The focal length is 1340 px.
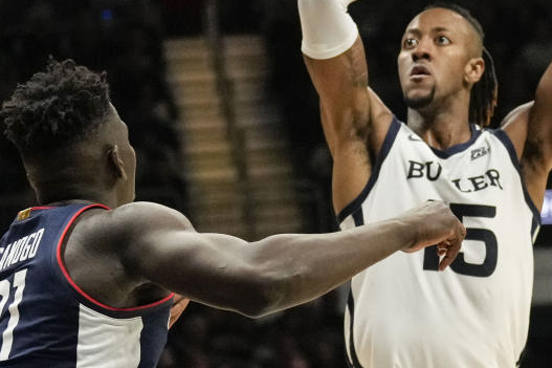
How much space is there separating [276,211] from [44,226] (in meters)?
12.0

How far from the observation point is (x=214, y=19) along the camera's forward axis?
55.1 ft

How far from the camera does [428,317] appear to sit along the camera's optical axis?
4.26 meters

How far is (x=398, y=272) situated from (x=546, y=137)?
73 cm

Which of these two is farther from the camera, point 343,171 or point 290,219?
point 290,219

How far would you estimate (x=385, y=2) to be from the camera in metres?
15.4

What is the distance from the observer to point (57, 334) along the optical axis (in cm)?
298

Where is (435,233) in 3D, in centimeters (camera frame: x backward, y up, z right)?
(-315, -12, 37)

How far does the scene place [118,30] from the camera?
51.2 feet

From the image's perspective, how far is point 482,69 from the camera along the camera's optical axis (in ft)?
15.6

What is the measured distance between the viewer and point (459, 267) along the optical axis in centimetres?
433

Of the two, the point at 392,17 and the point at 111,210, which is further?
the point at 392,17

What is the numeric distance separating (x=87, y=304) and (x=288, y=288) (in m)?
0.46

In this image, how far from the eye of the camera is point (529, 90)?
14.1m

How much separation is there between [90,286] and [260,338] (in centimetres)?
986

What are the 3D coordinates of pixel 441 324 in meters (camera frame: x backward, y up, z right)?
(-4.24, -0.44, 0.52)

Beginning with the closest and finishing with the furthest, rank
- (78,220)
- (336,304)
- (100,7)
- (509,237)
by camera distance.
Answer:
(78,220), (509,237), (336,304), (100,7)

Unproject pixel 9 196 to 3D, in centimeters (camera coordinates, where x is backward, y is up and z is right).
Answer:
(-1337, -13, -266)

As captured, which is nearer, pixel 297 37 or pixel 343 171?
pixel 343 171

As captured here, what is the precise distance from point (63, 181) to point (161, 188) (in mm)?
10549

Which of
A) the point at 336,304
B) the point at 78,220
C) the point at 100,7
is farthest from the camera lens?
the point at 100,7

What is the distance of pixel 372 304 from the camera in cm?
433

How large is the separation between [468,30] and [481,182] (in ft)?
2.00
